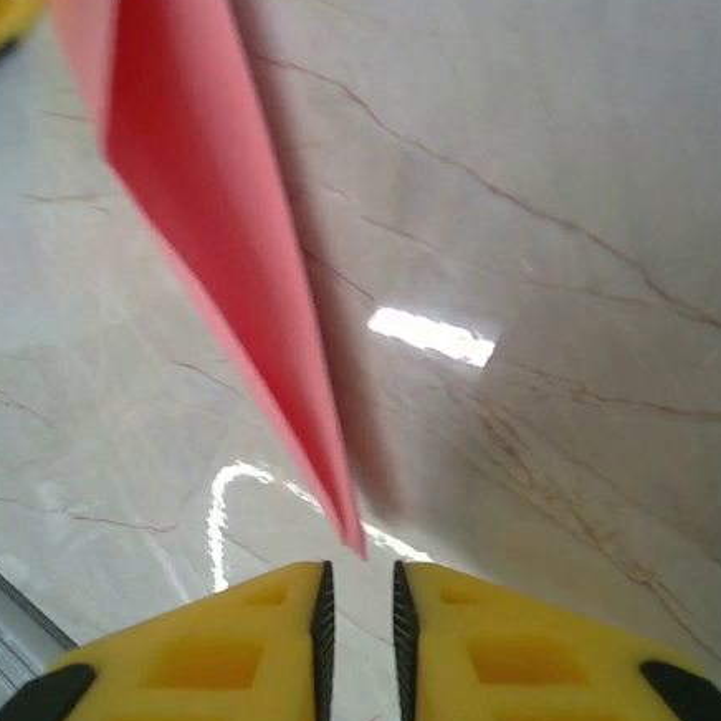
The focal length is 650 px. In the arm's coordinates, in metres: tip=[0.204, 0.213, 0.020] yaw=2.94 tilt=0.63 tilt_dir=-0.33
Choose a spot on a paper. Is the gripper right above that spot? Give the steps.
Paper: at (146, 20)
Where the gripper would land: (417, 539)
Offset right in the picture ≈ -0.045 m
Offset up in the picture ≈ 0.077 m
Picture right, in the arm's axes = (cos(yaw), sin(yaw)) = (cos(2.94), sin(2.94)) = (-0.980, 0.200)
Picture up, in the arm's axes = (-sin(yaw), cos(yaw)) = (-0.200, -0.980)
Move = offset right * picture right + offset up * picture up = -0.045 * (-0.980, 0.200) + 0.077 * (-0.200, -0.980) = (0.029, -0.084) m
Goal = tip + move = (0.204, 0.213) + (0.029, -0.084) = (0.233, 0.129) m
Length of the move = sqrt(0.029^2 + (-0.084)^2) = 0.089 m
Lined up (within 0.02 m)? 0.089 >= 0.02, so no
